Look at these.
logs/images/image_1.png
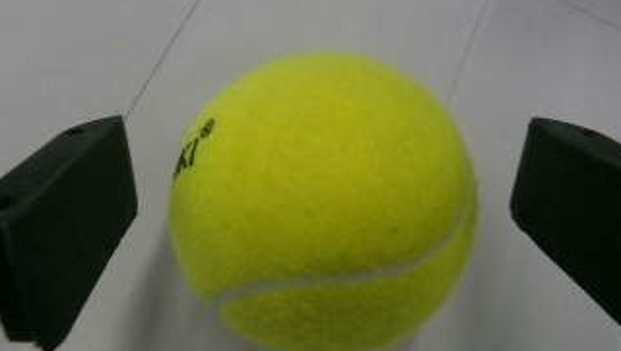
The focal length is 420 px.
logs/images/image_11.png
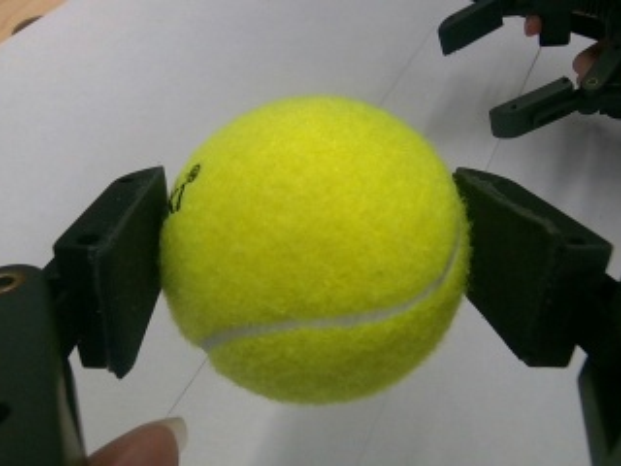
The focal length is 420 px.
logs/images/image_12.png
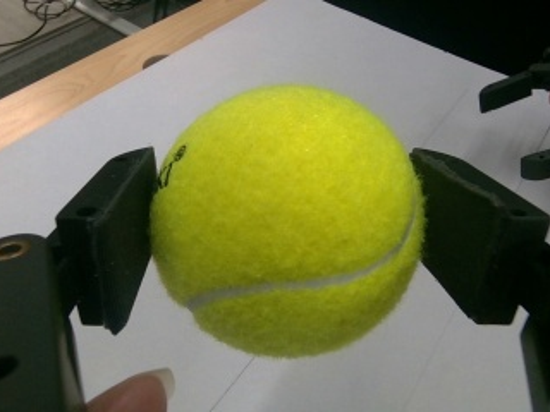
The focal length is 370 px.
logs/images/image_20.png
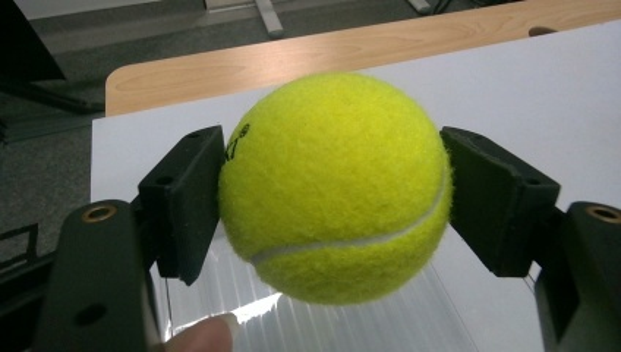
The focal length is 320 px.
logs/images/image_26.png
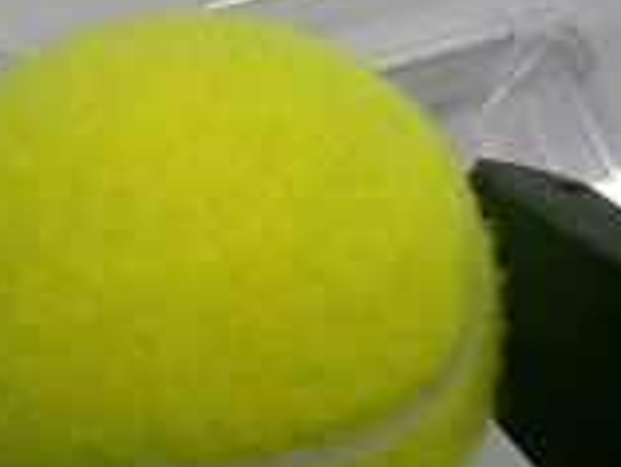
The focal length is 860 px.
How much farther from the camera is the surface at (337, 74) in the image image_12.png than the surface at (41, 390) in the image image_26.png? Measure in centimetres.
37.1
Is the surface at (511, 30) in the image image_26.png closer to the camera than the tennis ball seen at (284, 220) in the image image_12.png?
Nope.
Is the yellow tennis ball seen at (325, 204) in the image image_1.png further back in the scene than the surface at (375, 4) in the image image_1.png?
Nope.
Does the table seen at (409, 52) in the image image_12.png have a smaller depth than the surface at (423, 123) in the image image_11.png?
Nope.
